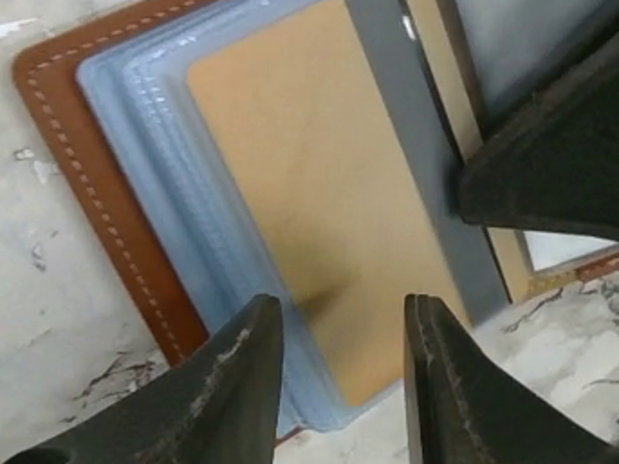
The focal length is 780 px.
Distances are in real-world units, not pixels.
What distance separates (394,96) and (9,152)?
0.077 metres

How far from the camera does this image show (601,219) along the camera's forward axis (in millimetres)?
156

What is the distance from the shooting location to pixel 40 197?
0.162 m

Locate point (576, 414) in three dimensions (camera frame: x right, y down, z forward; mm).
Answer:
(78, 53, 222)

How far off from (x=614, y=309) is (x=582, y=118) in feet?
0.288

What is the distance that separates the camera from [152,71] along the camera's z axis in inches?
5.90

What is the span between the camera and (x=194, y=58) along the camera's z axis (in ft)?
0.495

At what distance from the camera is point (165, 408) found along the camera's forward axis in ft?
0.298

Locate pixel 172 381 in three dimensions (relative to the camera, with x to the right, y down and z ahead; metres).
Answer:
(-0.017, 0.019, 0.101)

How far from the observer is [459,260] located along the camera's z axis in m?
0.181

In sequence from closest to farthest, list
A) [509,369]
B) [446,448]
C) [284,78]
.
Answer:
[446,448], [284,78], [509,369]

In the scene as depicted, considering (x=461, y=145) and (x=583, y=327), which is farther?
(x=583, y=327)

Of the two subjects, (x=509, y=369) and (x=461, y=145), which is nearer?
(x=461, y=145)

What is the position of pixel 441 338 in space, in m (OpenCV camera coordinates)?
(0.020, 0.016, 0.115)

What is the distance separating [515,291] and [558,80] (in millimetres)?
60

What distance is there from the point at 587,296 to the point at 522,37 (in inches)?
3.14

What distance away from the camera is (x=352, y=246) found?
0.561 feet

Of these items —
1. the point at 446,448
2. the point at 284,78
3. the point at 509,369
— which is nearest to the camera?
the point at 446,448

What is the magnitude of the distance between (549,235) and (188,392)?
0.117m

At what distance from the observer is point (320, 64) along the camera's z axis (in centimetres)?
15.8

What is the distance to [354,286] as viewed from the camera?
0.571 ft

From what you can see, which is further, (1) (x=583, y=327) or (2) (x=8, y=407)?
(1) (x=583, y=327)
